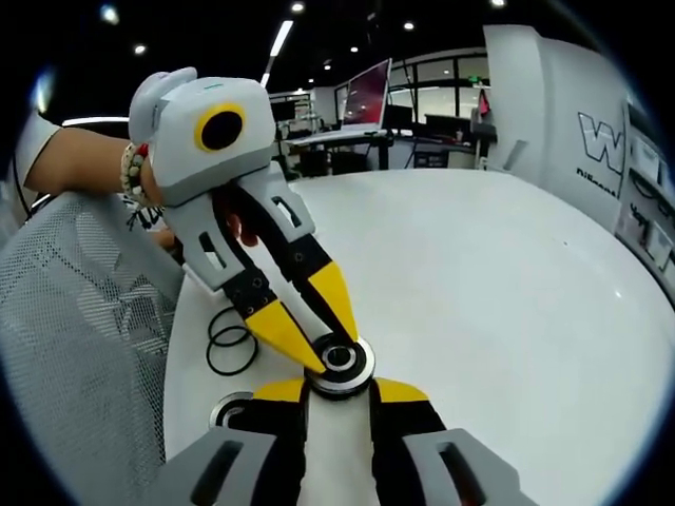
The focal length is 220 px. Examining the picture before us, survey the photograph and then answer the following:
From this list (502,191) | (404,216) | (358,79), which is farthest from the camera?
(358,79)

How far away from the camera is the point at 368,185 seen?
1.440 ft

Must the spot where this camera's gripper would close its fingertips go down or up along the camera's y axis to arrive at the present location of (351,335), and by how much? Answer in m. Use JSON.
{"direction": "up", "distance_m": 0.022}

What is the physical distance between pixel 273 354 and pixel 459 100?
339.8cm

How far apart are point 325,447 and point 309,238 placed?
122 mm

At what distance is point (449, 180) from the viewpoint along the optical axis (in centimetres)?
46.8

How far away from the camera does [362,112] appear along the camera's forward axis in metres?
0.586

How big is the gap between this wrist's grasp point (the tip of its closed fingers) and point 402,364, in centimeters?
3.7

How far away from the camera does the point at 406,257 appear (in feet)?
0.731

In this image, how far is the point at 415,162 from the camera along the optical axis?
5.466ft

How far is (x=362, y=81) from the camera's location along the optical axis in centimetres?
57.5

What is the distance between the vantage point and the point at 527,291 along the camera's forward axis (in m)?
0.165

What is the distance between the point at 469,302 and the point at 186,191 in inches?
8.62

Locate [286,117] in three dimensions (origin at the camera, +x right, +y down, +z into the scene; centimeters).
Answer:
(-69.6, -191.8, 233.4)

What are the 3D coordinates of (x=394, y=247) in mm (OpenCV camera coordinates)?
(59, -22, 239)

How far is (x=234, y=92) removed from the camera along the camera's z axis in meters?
0.077

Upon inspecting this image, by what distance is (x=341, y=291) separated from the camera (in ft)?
0.421

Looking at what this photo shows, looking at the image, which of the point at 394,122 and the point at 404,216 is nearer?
the point at 404,216

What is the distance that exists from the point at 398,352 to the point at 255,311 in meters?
0.095

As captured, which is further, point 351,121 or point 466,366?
point 351,121

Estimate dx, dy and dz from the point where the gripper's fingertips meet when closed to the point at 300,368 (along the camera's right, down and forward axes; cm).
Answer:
(-3.1, 0.5, 1.0)

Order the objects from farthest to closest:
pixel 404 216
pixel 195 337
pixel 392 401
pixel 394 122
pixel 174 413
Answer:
pixel 394 122 > pixel 404 216 > pixel 195 337 > pixel 174 413 > pixel 392 401

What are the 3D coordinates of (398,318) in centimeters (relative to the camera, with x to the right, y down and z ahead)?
(4.3, 3.9, 16.3)

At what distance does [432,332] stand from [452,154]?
208.2 cm

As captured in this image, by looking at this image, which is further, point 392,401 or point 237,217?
point 237,217

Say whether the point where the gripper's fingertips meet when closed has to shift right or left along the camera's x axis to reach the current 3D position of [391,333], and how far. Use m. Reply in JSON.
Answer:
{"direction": "right", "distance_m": 0.032}

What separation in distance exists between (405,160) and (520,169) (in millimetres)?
1001
